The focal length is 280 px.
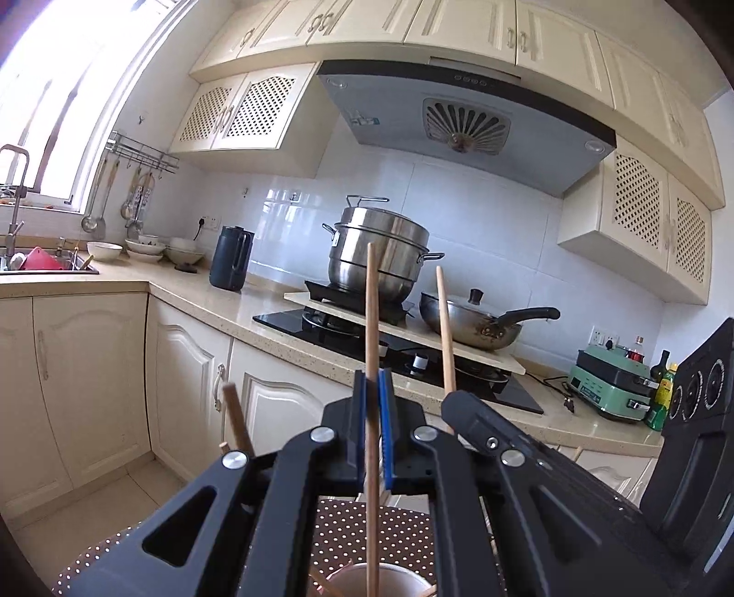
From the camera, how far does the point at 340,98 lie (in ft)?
2.441

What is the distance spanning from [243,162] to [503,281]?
1.224m

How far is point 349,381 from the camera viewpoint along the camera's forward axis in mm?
556

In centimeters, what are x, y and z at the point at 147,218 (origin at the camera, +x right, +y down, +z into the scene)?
(-111.6, -44.5, 104.3)

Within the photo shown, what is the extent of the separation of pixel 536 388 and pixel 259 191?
4.721ft

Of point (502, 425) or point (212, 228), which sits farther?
point (212, 228)

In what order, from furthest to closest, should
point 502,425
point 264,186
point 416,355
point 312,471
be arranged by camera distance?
point 264,186 > point 416,355 > point 502,425 > point 312,471

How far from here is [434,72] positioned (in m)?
0.547

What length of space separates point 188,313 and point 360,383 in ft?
2.398

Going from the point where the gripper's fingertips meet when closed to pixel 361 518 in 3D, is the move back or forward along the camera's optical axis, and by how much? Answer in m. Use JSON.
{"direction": "forward", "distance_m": 0.149}

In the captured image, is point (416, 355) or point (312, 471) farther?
point (416, 355)

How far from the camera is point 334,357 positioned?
59.8 cm

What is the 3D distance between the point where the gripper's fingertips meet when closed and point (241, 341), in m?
0.576

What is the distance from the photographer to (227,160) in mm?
1057

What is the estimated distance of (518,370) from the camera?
1.960 feet

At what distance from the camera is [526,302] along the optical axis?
3.240ft

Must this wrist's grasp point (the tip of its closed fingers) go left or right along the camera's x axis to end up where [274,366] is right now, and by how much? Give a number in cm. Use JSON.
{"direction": "left", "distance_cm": 21.6}

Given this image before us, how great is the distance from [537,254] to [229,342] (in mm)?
1107

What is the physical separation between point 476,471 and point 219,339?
702 mm

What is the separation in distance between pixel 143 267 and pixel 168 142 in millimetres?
701

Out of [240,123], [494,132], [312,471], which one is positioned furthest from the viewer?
[240,123]

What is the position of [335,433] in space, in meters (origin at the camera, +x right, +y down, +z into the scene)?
(-0.011, 0.039, 0.081)

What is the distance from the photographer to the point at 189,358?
676 millimetres

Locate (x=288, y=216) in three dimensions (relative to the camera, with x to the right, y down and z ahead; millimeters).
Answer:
(-373, -415, 1215)

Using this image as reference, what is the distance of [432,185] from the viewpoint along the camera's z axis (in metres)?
1.051

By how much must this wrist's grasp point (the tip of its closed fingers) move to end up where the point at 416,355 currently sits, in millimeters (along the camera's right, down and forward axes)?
(109, 79, 511)

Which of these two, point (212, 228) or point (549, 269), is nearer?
point (549, 269)
